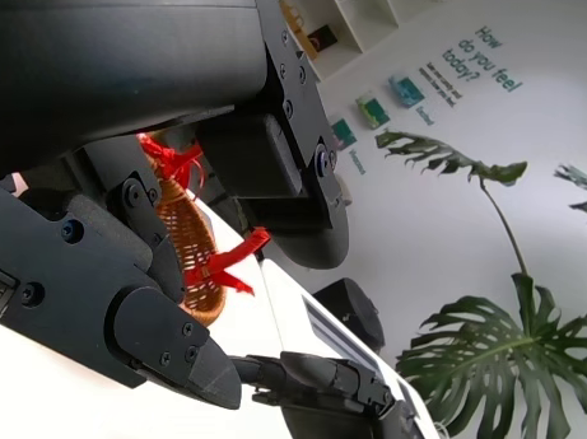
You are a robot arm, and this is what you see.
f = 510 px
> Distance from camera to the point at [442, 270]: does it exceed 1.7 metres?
yes
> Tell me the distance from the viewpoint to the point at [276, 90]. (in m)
0.12
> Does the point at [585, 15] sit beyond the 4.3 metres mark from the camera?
no
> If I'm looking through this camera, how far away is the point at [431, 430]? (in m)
1.27
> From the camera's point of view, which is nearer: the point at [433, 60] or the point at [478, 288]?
point at [478, 288]
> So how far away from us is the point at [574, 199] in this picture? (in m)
2.75
